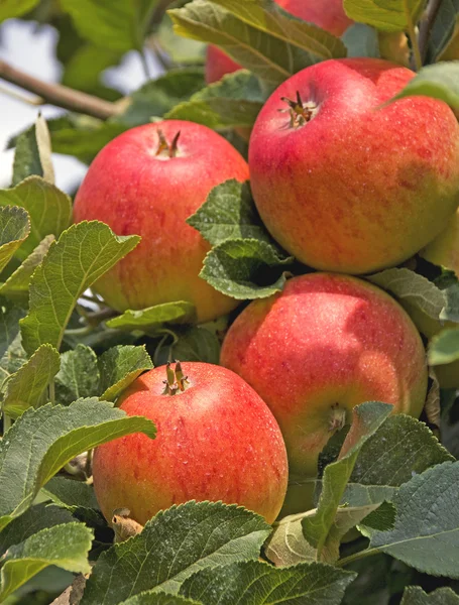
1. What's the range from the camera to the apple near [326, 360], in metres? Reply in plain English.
Depth: 0.533 m.
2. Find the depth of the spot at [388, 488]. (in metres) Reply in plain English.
Maybe 0.512 m.
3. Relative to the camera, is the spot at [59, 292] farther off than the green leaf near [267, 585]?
Yes.
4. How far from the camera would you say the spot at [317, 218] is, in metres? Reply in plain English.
About 0.554 m from the camera.
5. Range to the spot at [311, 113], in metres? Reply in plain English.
Depth: 0.561 m.
